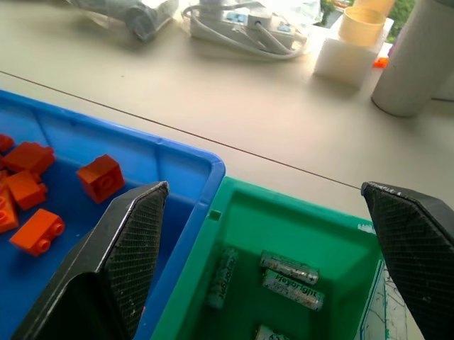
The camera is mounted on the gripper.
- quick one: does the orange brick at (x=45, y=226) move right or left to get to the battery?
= right
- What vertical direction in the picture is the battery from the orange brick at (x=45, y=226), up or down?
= down
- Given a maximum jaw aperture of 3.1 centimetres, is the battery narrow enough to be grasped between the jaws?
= yep
